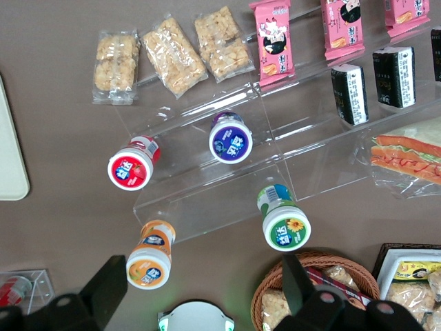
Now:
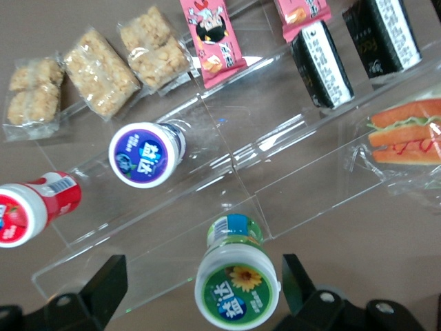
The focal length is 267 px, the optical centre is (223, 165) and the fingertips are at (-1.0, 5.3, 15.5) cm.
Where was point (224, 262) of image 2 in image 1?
[285, 216]
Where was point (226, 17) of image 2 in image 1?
[287, 35]
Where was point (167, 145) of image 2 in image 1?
[249, 139]
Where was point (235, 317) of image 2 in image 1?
[284, 244]
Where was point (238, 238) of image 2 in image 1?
[288, 202]
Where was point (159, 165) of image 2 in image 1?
[241, 150]
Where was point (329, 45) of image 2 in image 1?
[361, 84]
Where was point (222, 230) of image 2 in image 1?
[274, 195]
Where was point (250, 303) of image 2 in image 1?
[294, 238]
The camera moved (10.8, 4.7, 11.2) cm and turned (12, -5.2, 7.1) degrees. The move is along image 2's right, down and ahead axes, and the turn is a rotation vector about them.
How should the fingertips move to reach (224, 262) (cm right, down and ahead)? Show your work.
In image 1: (285, 216)
Lens distortion: small
With the camera's turn undone = (285, 216) rotated by (-12, 5.2, -7.1) degrees = (326, 269)
Parallax in x = 326 - 224 = 102 px
Pixels from centre = 326 - 223 = 103 px
Depth = (focal length · move right - pixels from centre · move ahead) / parallax = (267 · 10.8 - 103 · 11.2) / 102 = (2883.6 - 1153.6) / 102 = 1730 / 102 = 17.0 cm
Right of the camera = (x - centre x) · depth / focal length = (224 - 223) · 17.0 / 267 = 0.1 cm
Down from the camera = (y - centre y) · depth / focal length = (262 - 165) · 17.0 / 267 = 6.2 cm
Offset = (right, down, depth) - fingertips = (0.1, 6.2, 17.0) - (-1.0, 5.3, 15.5) = (1.1, 0.9, 1.5) cm
Between the fingers? maybe
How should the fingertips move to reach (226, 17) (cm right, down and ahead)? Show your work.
In image 1: (287, 35)
Lens distortion: small
With the camera's turn undone = (287, 35) rotated by (-12, 5.2, -7.1) degrees = (295, 89)
Parallax in y = 89 - 17 = 72 px
Pixels from centre = 89 - 165 = -76 px
Depth = (focal length · move down - pixels from centre · move ahead) / parallax = (267 · 4.7 - (-76) · 11.2) / 72 = (1254.9 - (-851.2)) / 72 = 2106.1 / 72 = 29.3 cm
Right of the camera ≈ 0.3 cm
Down from the camera ≈ -16.5 cm
Offset = (right, down, depth) - fingertips = (0.3, -16.5, 29.3) - (-1.0, 5.3, 15.5) = (1.3, -21.8, 13.8) cm
Between the fingers? no
